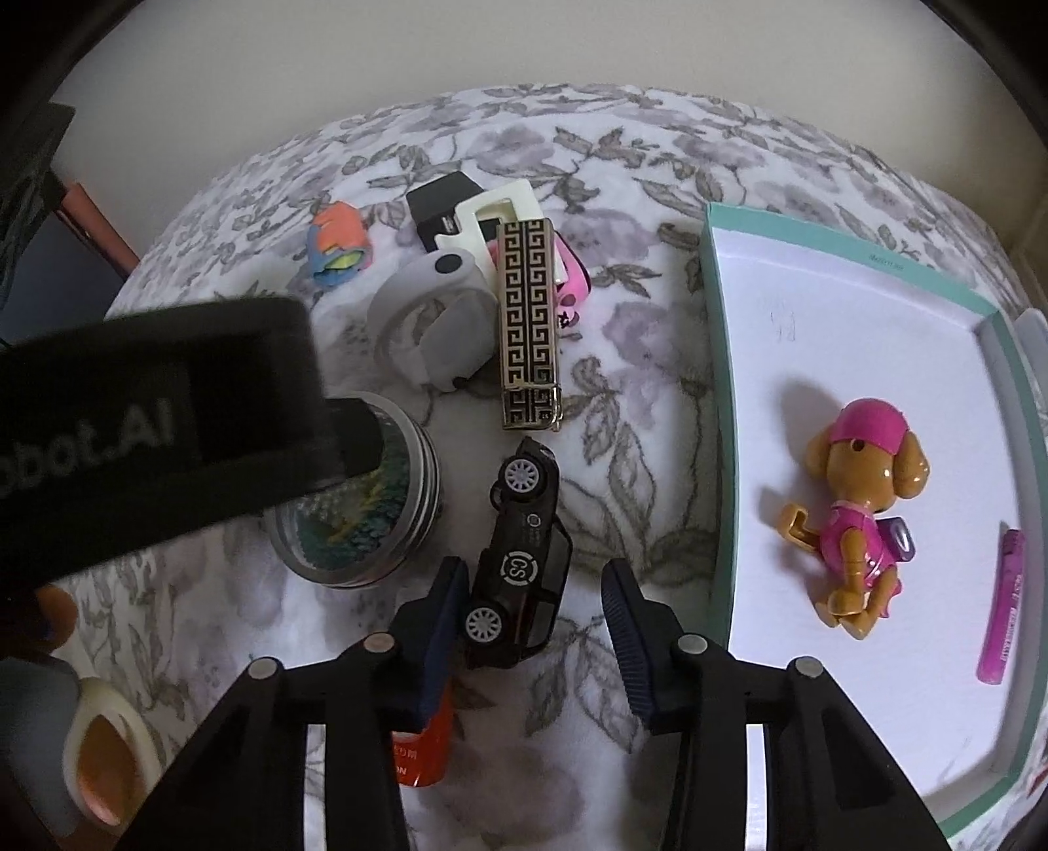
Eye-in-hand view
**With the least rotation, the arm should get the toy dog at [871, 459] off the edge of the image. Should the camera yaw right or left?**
left

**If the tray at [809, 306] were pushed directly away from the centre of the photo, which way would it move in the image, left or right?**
right

